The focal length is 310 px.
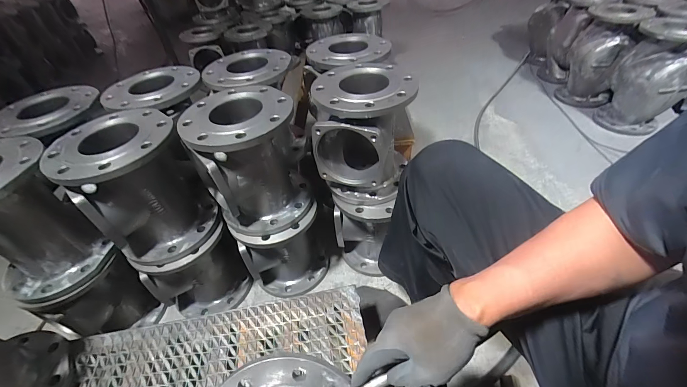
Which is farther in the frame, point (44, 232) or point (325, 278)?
point (325, 278)

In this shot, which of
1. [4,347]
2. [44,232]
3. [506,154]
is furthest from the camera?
[506,154]

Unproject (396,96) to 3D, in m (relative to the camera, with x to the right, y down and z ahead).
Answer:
(0.100, -0.184, 0.586)

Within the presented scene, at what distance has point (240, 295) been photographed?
851mm

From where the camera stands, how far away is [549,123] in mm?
1355

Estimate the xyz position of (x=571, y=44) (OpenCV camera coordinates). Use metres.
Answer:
(1.044, -0.682, 1.421)

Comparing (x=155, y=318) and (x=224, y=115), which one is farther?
(x=155, y=318)

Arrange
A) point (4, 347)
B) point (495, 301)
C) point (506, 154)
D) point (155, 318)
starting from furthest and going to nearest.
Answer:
1. point (506, 154)
2. point (155, 318)
3. point (4, 347)
4. point (495, 301)

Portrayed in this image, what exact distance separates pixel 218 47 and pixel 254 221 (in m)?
1.056

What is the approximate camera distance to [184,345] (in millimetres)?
584

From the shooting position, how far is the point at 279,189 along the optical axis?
2.238 feet

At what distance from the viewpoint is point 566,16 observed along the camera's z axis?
56.95 inches

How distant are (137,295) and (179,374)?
331 millimetres

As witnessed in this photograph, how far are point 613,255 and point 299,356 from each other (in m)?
0.366

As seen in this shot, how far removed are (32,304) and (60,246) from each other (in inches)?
4.86

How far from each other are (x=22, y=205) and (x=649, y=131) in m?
1.901

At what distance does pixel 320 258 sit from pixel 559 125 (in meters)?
1.191

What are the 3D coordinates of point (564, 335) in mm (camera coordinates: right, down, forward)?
(260, 167, 365)

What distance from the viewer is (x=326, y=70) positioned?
2.344ft

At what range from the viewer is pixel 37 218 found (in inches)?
22.49

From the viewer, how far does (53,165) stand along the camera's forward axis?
515mm

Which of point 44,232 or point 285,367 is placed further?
point 44,232

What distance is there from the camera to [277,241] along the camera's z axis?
2.249ft
